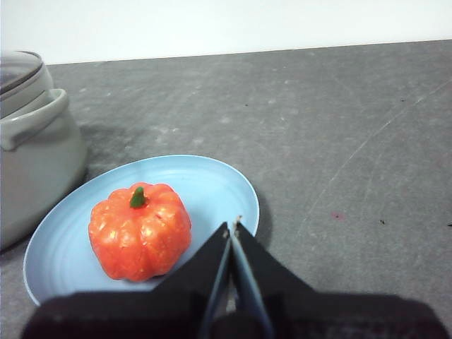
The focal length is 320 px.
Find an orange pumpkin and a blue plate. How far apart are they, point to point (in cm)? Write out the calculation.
Orange pumpkin: pixel (138, 229), depth ≈ 22.8 cm
Blue plate: pixel (61, 266), depth ≈ 27.1 cm
Gap across the image ≈ 8.7 cm
Depth gap = 27.1 − 22.8 = 4.3 cm
Straight-line distance = √(gap across the image² + depth gap²) = √(8.7² + 4.3²) = 9.7 cm
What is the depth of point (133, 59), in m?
0.807
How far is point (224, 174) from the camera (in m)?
0.332
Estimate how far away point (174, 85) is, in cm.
61.6
